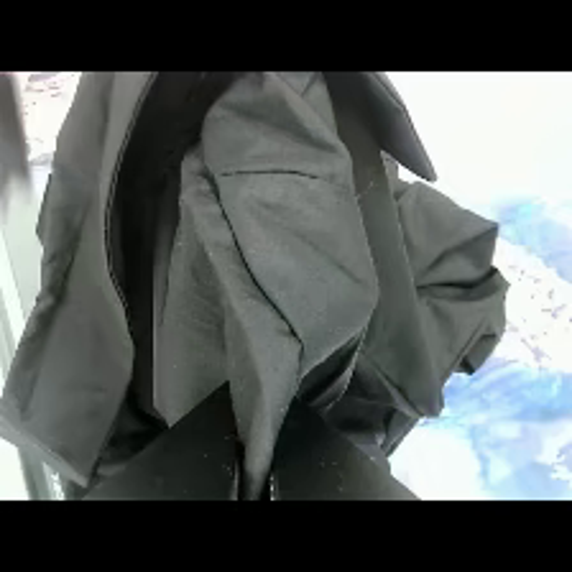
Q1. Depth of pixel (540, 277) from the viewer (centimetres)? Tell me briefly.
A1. Maybe 43 centimeters.

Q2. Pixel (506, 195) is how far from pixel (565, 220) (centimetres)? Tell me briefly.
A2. My estimate is 5 centimeters.

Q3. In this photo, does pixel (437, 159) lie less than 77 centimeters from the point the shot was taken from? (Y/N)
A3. Y

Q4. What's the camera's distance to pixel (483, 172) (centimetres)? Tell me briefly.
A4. It's 50 centimeters away.

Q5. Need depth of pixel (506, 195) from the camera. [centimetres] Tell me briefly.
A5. Pixel (506, 195) sits about 48 centimeters away.

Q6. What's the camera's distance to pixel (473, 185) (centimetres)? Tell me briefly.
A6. Approximately 49 centimeters.

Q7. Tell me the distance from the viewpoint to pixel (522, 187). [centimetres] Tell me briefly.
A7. It's 48 centimeters away.

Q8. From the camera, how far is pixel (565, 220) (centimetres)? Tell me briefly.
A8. The depth is 46 centimeters.

